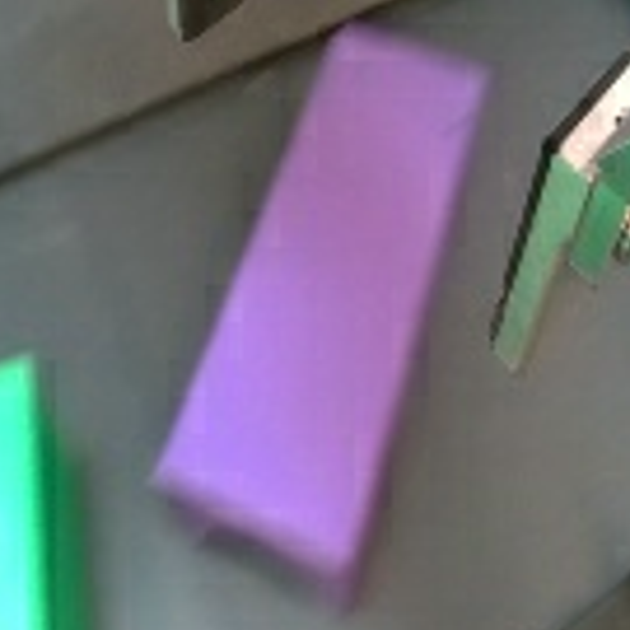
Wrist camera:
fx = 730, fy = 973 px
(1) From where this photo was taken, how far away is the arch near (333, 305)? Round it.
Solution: approx. 23 centimeters
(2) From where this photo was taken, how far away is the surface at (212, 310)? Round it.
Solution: approx. 27 centimeters
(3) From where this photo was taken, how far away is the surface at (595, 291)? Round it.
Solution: approx. 27 centimeters
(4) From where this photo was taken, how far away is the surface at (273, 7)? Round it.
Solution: approx. 31 centimeters
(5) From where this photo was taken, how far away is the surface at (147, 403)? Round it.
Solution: approx. 25 centimeters
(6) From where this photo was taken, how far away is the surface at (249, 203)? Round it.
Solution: approx. 29 centimeters
